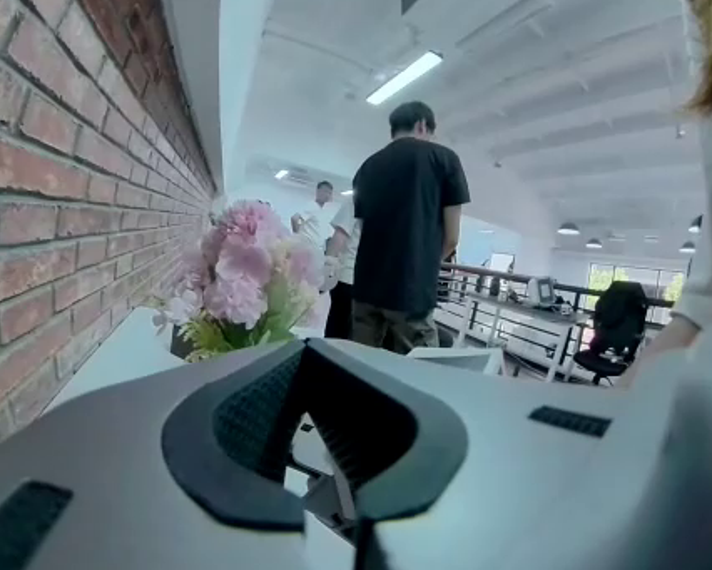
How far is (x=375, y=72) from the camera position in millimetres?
2010

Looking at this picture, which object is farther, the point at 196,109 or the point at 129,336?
the point at 196,109

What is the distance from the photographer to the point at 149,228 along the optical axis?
58.1 cm

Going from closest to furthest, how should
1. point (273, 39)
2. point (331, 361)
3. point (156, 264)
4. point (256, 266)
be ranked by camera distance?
point (331, 361) < point (256, 266) < point (156, 264) < point (273, 39)

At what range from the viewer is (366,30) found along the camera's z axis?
62.93 inches

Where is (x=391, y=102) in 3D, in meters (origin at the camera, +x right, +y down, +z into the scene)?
(0.620, -2.539, 3.019)

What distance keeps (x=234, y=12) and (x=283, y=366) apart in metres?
0.658

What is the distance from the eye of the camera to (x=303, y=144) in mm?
3056

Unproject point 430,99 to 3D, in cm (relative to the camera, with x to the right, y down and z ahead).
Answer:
(116.8, -251.3, 293.3)

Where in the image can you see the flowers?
[244, 276]

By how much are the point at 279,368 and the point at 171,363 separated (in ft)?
1.688

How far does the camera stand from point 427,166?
91.1cm

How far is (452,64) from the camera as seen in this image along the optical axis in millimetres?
2206

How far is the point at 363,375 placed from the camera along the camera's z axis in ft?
0.287

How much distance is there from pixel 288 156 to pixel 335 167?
720mm

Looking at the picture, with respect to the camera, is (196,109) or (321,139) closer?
(196,109)

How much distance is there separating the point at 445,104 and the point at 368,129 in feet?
3.915

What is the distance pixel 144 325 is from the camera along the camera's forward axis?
526 millimetres
